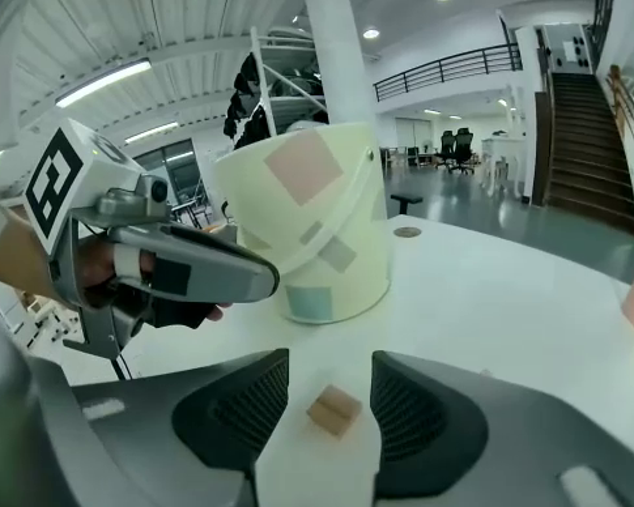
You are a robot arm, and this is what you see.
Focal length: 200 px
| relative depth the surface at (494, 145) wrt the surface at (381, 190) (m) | 1.49 |
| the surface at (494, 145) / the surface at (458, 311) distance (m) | 2.82 |
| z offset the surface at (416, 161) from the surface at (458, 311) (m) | 4.71 |
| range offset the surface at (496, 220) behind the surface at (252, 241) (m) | 1.24 |
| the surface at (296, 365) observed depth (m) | 0.17 |
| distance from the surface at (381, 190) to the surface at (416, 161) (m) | 6.02 |
